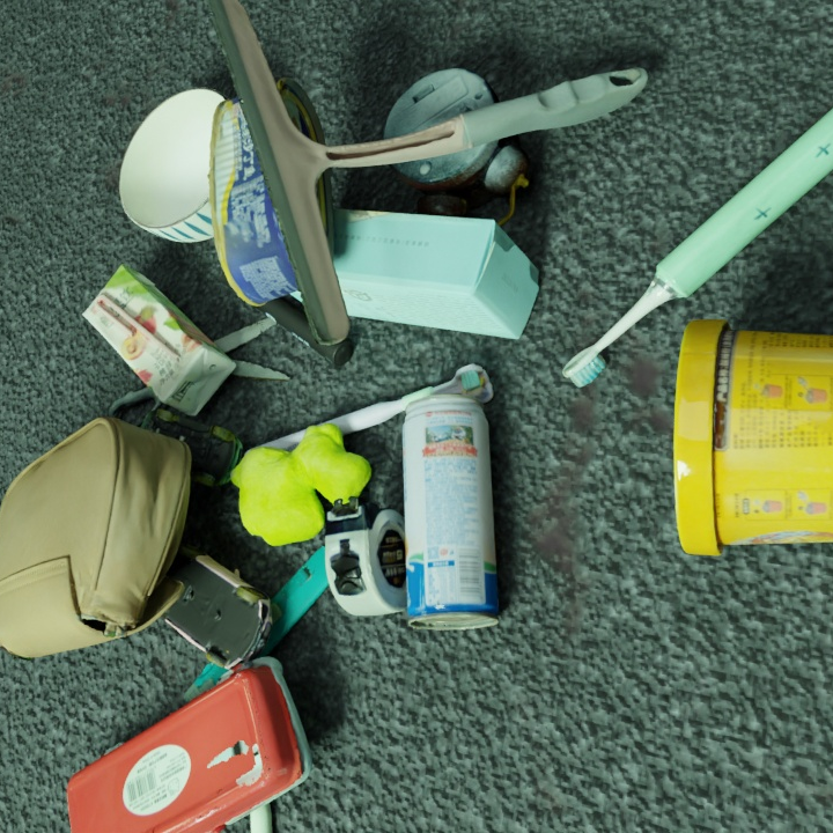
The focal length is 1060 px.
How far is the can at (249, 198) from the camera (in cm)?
66.3
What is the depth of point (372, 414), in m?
0.698
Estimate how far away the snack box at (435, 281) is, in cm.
69.2
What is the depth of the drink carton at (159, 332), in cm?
79.1
